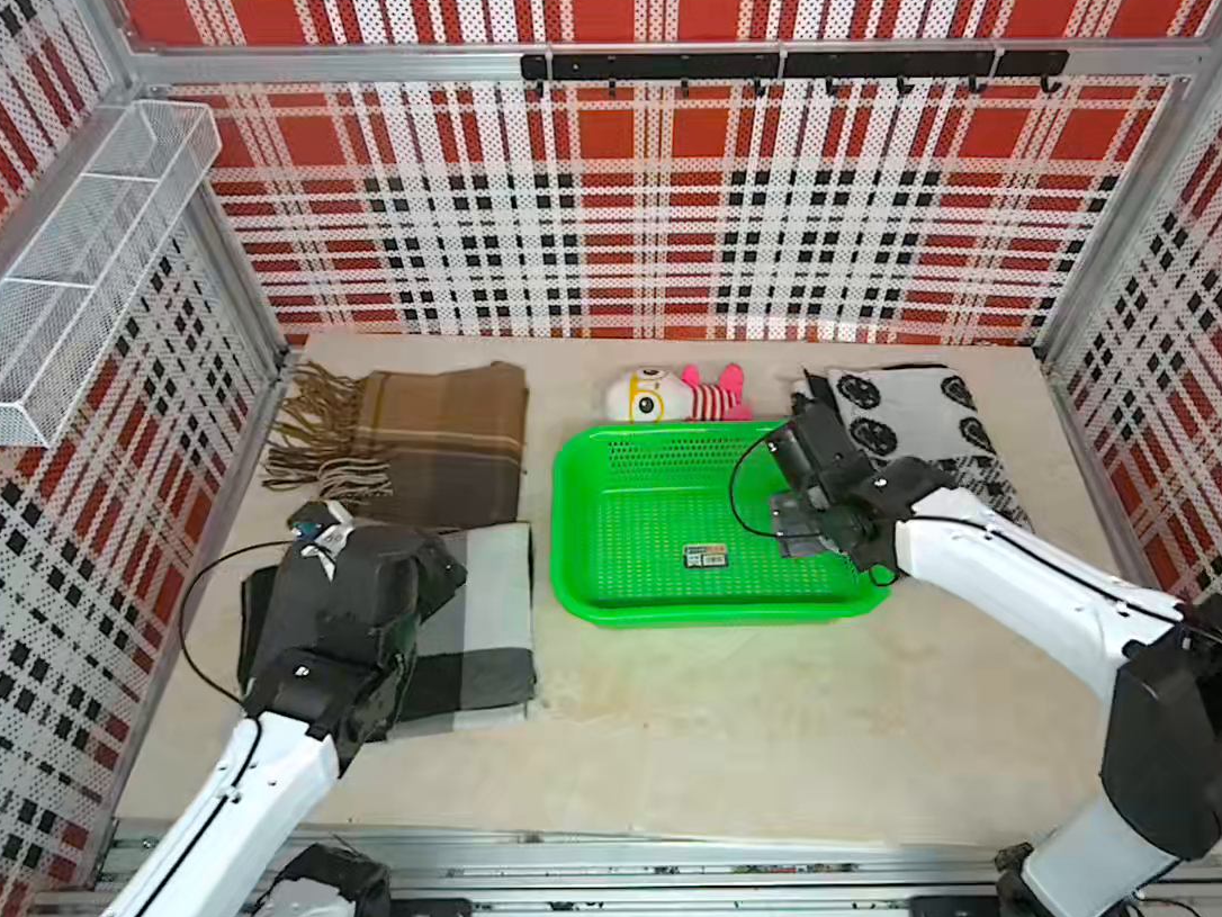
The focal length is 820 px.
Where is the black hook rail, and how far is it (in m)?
(753, 68), 0.903 m
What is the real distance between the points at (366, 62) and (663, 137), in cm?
35.2
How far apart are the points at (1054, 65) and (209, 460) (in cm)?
114.8
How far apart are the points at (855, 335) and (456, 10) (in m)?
0.73
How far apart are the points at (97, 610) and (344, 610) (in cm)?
46.1
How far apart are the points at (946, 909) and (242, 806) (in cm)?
62.9
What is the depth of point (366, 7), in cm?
88.3
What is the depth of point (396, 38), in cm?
91.0
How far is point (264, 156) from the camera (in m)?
1.03
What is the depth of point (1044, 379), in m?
1.23
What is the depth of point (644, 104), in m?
0.98
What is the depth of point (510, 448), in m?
1.10
